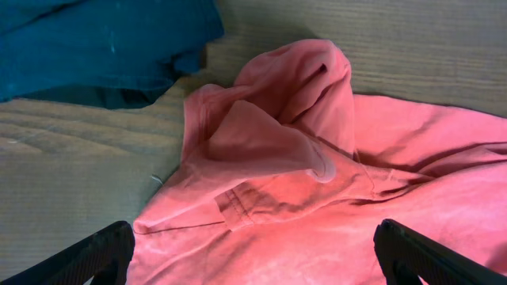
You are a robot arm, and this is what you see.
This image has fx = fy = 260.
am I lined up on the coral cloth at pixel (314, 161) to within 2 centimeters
No.
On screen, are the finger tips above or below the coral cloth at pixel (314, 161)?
Below.
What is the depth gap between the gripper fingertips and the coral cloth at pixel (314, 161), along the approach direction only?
8.4 centimeters.
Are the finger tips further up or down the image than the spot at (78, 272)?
Up.
